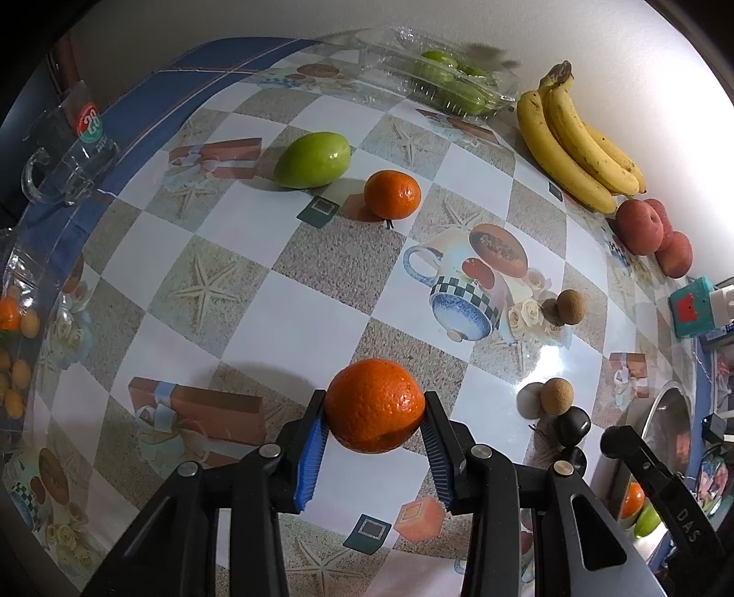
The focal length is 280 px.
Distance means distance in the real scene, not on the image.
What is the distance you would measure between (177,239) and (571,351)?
304 mm

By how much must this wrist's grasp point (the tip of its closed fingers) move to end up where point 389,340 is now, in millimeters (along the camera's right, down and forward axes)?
(10, -25, 31)

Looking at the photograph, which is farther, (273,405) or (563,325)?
(563,325)

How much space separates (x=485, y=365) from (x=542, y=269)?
10.0 centimetres

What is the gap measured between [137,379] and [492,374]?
0.225 meters

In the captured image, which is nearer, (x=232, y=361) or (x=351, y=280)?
(x=232, y=361)

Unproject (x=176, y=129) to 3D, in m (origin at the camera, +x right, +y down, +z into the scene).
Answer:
(-0.196, -0.195, 0.180)

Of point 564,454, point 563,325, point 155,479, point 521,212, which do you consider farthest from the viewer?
point 521,212

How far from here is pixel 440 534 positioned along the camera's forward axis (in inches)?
5.22

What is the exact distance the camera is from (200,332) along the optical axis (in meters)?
0.143

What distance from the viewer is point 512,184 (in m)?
0.214

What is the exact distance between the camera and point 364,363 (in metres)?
0.103

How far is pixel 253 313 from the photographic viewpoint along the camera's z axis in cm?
15.2

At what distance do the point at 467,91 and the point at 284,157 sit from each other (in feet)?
0.686

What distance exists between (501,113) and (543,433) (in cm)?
36.9

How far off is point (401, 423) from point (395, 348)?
68 mm

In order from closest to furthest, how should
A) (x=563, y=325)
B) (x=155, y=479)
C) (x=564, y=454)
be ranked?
1. (x=155, y=479)
2. (x=564, y=454)
3. (x=563, y=325)

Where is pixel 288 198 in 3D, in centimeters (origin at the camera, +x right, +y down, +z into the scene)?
(-5.7, -8.6, 17.5)

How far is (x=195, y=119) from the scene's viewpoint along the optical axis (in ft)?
0.595

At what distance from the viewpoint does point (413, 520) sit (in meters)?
0.134

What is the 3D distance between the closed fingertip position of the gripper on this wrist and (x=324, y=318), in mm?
53

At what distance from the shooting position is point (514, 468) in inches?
2.54

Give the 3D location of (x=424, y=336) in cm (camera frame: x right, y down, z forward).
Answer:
(3.1, 0.8, 16.5)

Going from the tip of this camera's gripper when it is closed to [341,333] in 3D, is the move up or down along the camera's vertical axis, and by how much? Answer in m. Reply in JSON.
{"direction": "up", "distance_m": 0.029}

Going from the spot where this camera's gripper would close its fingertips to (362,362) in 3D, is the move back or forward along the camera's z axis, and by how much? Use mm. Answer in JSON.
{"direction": "back", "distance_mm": 26}

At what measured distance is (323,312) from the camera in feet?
0.522
